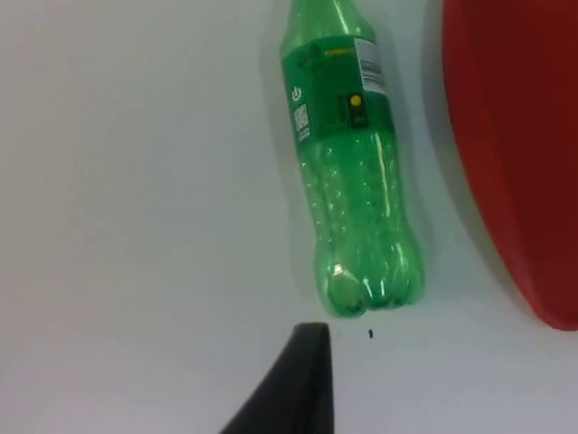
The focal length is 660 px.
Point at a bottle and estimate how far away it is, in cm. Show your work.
Position in the image: (369, 264)
Endpoints: (293, 129), (390, 110)
Apparent size = √((390 - 293)² + (129 - 110)²) = 99 px
True size ≈ 5.8 cm
Distance = focal length · true size / apparent size = 660 · 5.8 / 99 = 38.7 cm
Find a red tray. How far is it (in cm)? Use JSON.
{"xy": [566, 30], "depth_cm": 45.9}
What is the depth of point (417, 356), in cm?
39.7
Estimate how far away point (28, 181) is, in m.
0.411
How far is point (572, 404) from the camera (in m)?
0.395
